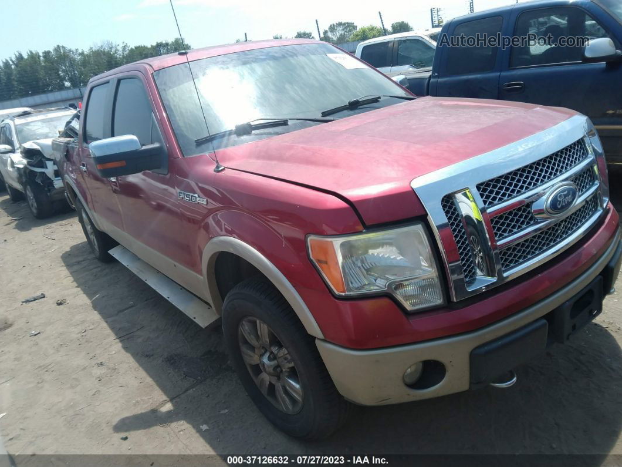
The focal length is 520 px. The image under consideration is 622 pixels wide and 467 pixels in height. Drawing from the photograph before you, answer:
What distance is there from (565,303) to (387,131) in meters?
1.11

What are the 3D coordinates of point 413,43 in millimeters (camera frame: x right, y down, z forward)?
(1931, -3573, 9797)

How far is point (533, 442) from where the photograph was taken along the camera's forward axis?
7.60 ft

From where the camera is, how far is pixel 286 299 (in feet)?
7.02

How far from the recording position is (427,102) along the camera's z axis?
10.7ft

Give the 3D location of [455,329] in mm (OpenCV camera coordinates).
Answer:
(528, 351, 1896)

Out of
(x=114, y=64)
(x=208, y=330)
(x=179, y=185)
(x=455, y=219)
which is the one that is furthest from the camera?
(x=114, y=64)

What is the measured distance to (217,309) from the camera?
114 inches

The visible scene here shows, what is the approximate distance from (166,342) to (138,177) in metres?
1.25

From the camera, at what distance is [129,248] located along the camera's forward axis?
4227 millimetres

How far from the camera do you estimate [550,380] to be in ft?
8.79

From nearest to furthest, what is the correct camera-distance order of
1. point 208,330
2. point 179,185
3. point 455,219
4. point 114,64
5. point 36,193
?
1. point 455,219
2. point 179,185
3. point 208,330
4. point 114,64
5. point 36,193

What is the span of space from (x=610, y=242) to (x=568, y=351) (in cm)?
77

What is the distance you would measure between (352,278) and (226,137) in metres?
1.35

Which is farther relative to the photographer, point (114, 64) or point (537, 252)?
point (114, 64)

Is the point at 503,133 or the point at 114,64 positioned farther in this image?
the point at 114,64

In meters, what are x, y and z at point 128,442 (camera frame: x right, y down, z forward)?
(-0.98, 1.12, 2.80)

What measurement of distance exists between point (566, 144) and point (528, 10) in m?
3.56

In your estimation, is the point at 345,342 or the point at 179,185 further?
the point at 179,185

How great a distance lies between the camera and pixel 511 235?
2.00 meters

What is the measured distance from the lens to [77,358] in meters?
3.82

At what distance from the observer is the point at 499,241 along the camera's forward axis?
1963mm

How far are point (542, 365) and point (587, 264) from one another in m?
0.83
